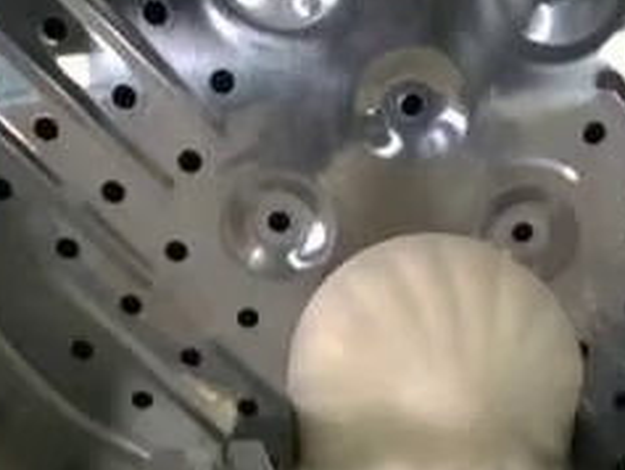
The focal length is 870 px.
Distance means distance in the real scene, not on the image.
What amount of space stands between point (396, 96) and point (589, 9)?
5.7 cm

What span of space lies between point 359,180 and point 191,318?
70 millimetres

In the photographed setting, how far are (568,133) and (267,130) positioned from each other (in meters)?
0.085

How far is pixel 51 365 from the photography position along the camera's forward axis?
10.50 inches

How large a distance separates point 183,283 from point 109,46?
7.1 centimetres

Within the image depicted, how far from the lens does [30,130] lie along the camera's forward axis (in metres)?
0.246

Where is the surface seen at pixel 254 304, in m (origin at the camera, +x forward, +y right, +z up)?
(0.262, -0.017, -0.021)

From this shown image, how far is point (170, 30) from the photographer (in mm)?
235

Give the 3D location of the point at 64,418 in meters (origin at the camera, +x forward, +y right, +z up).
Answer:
(0.275, -0.076, -0.056)

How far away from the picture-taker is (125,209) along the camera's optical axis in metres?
0.254

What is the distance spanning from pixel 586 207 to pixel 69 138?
0.488 ft

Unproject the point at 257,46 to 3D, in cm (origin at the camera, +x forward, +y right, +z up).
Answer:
(23.5, -1.4, 5.1)

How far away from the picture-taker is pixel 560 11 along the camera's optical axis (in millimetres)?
227

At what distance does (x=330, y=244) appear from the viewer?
254mm

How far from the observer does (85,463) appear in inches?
10.76

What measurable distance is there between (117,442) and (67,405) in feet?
0.064

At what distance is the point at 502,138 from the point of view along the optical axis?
241 millimetres

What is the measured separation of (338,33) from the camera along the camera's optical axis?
232 mm
